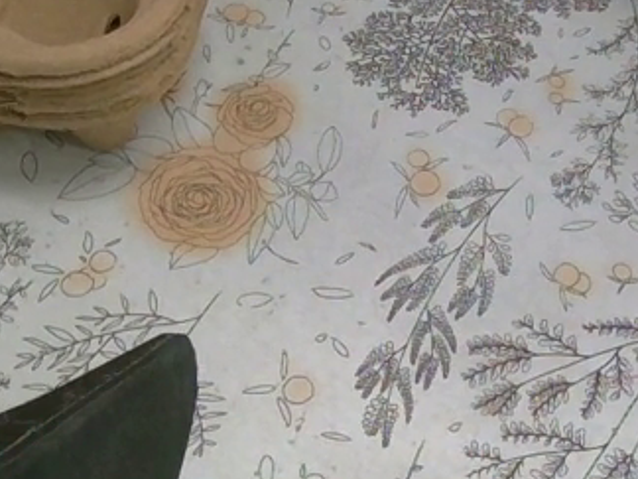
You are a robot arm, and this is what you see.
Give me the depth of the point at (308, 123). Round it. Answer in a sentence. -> In this image, the depth of the point at (308, 123) is roughly 32cm.
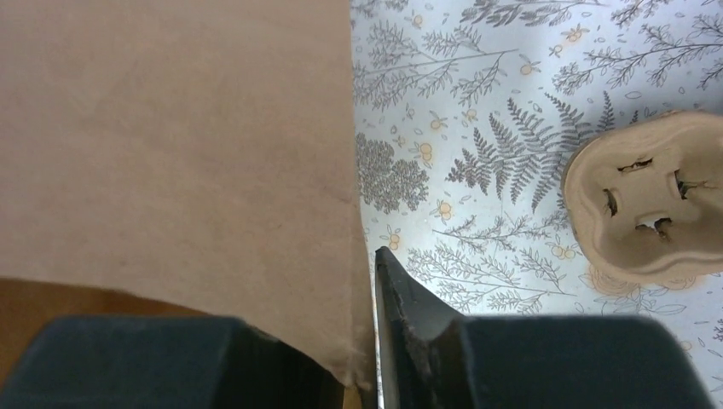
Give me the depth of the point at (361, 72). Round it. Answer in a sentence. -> In this image, the depth of the point at (361, 72) is roughly 37cm.
